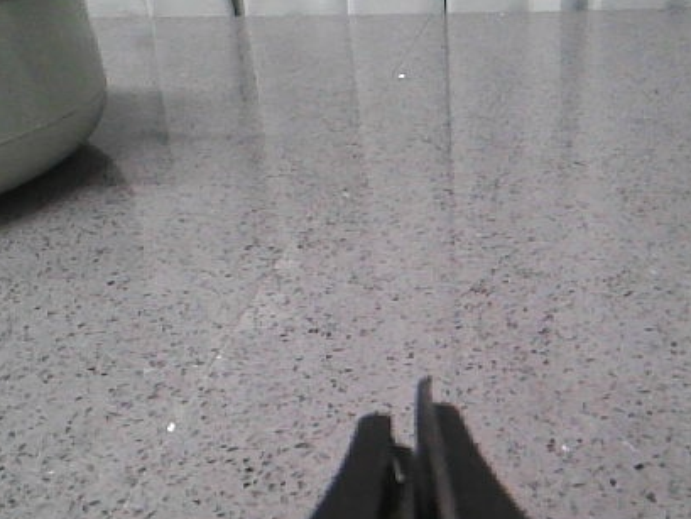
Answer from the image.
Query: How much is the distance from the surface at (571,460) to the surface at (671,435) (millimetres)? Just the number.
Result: 31
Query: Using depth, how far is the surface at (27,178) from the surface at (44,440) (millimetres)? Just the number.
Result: 189
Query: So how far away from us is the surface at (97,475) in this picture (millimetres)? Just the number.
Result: 239
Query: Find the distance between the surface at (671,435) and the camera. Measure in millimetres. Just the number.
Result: 232
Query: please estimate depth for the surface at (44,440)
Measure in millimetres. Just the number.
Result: 255
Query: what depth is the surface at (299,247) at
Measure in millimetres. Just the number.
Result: 354
